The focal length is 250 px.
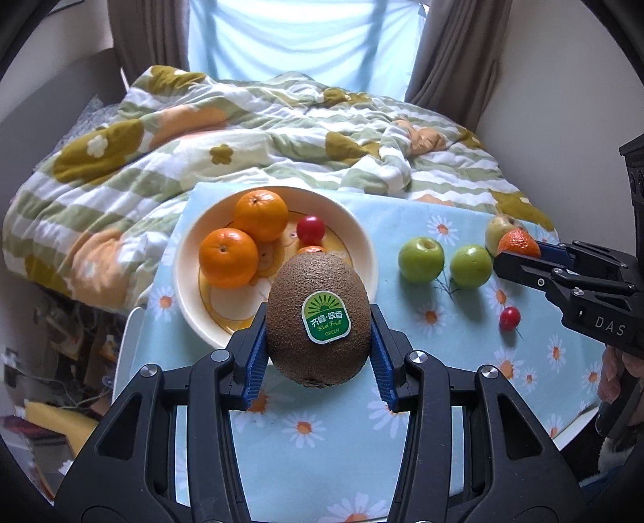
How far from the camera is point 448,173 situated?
752 millimetres

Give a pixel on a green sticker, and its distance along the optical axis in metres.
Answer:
(318, 318), 0.092 metres

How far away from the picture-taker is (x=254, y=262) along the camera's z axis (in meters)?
0.22

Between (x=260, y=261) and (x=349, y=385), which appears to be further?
(x=260, y=261)

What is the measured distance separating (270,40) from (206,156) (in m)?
0.98

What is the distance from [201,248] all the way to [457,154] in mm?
961

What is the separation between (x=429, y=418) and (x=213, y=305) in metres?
0.21

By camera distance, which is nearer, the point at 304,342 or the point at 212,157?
the point at 304,342

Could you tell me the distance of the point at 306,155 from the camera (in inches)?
26.45

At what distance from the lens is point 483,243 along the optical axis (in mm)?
323

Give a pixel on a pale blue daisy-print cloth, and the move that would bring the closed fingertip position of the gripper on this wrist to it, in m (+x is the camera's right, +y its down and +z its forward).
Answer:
(460,342), offset (0.156, 0.073, 0.100)

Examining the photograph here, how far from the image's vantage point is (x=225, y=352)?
77 millimetres

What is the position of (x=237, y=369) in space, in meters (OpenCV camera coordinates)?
(-0.028, 0.041, 0.073)

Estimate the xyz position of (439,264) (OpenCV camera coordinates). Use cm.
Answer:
(12.4, 1.9, 23.9)

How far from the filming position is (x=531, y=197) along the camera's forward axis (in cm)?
78.2

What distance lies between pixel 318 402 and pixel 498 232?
0.31 metres

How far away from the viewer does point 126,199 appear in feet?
1.62

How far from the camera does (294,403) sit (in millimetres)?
183

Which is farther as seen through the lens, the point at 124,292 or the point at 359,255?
the point at 124,292
